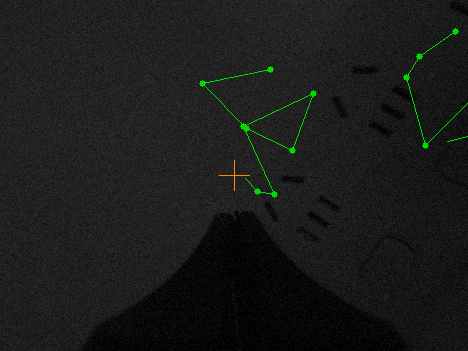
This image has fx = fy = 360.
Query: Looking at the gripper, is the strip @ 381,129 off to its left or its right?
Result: right
